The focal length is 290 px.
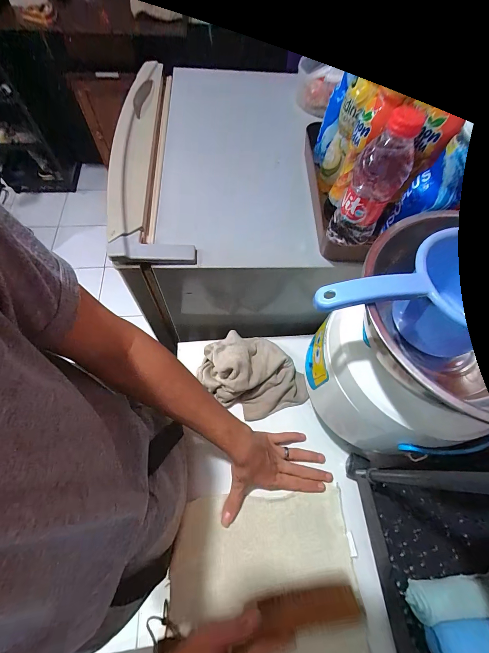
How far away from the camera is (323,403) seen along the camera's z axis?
1.549 ft

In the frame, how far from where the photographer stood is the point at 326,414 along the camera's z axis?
469 millimetres

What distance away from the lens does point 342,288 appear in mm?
260

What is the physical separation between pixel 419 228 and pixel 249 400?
14.06 inches

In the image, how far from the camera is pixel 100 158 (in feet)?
5.84

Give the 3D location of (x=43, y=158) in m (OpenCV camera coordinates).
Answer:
(-1.245, -1.038, 1.787)

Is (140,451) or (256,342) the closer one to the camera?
(140,451)

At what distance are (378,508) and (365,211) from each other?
416 millimetres

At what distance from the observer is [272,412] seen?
0.51m

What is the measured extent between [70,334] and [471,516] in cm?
56.4

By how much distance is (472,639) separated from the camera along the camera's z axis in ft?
1.12

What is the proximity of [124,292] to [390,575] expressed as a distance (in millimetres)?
553

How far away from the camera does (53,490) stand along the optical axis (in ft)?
0.64

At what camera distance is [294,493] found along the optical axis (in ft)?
1.48

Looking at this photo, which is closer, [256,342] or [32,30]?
[256,342]

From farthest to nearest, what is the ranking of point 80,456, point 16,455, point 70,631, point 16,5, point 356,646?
point 16,5, point 356,646, point 70,631, point 80,456, point 16,455

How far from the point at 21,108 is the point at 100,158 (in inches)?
15.70

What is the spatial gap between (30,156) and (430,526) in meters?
2.46

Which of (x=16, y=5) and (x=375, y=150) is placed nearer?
(x=375, y=150)

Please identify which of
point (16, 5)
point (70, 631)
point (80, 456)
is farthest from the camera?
point (16, 5)

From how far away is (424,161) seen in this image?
360mm

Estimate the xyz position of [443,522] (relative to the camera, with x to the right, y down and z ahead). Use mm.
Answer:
(285, 281, 415)

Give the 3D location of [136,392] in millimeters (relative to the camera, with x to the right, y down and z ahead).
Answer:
(-119, 72, 320)
